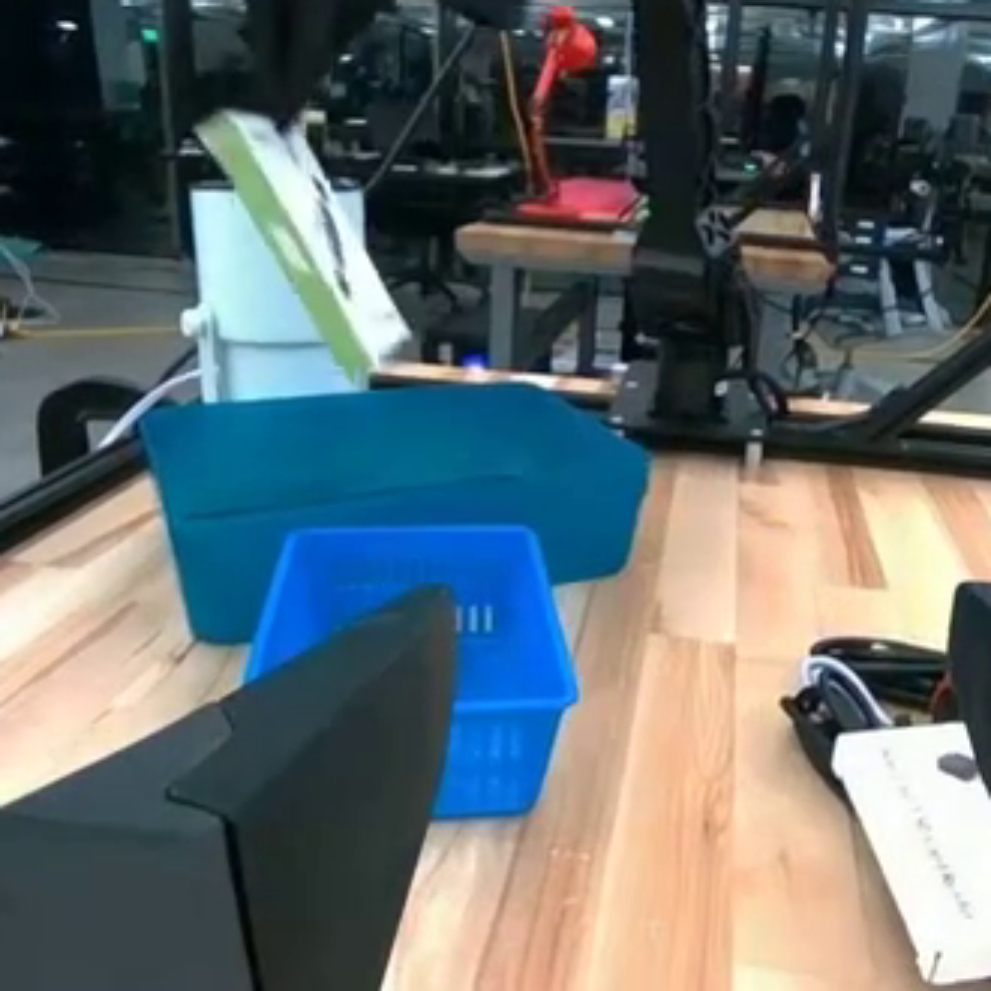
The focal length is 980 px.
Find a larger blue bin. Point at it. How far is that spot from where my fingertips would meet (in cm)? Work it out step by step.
Where the fingertips would meet: pixel (715, 630), depth ≈ 11.0 cm
Larger blue bin: pixel (427, 454), depth ≈ 66.1 cm
Forward = object depth - fingertip depth = 66.1 - 11.0 = 55.1 cm
Right of the fingertips ≈ -14.4 cm
Down from the fingertips ≈ -2.2 cm
Distance = sqrt(forward^2 + right^2 + down^2) = sqrt(55.1^2 + (-14.4)^2 + (-2.2)^2) = 57.0 cm
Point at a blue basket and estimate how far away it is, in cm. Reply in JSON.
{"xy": [349, 569], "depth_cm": 45.4}
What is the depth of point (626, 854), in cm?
34.6
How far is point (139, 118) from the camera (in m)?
4.45
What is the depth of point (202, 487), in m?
0.60
